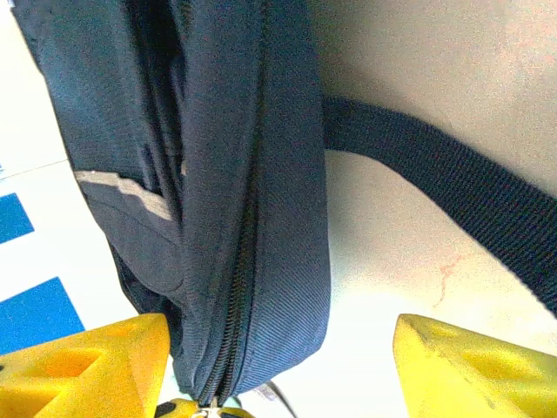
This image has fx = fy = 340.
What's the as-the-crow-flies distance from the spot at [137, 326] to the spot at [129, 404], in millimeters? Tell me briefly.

Best guess: 17 mm.

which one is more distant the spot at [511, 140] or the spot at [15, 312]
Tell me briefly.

My answer is the spot at [15, 312].

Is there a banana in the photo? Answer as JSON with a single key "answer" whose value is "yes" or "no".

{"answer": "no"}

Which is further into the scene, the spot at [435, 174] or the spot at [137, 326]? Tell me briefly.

The spot at [435, 174], I'd say.

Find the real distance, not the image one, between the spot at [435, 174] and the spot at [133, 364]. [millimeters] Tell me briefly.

I'd say 104 mm.

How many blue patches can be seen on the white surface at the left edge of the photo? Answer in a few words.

Two blue patches

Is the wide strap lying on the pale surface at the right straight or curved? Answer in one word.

Curved

